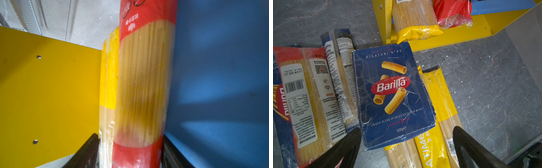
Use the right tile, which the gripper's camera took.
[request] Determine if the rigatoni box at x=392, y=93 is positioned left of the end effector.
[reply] yes
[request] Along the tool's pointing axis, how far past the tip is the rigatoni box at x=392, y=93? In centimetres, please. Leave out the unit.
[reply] 11.1
